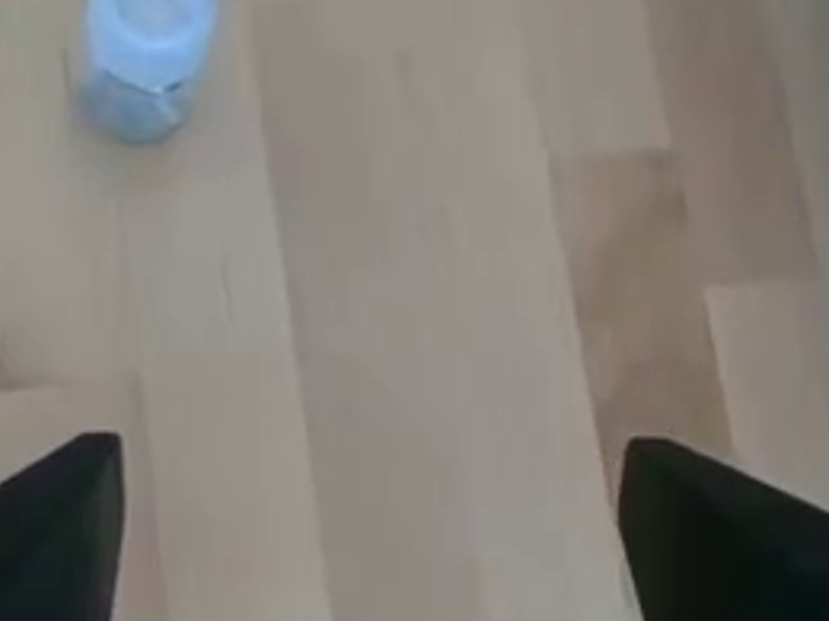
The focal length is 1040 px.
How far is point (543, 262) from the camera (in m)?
0.333
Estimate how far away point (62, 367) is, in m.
0.298
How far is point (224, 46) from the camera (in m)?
0.325
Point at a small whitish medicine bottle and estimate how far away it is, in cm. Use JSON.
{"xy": [151, 7], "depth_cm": 26.1}
